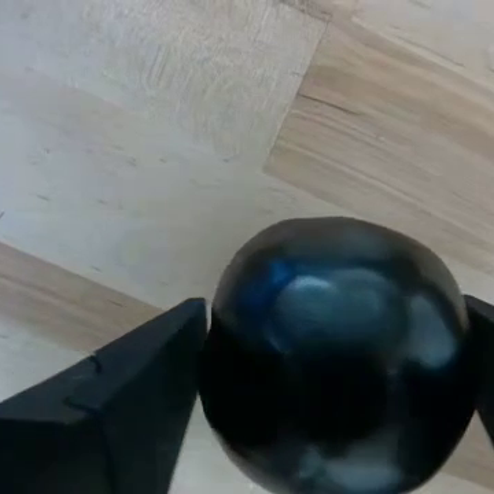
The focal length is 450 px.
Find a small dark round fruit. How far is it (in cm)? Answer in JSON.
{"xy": [336, 386], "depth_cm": 7.8}
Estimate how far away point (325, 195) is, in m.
0.117
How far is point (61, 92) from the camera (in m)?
0.112
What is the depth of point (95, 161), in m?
0.114
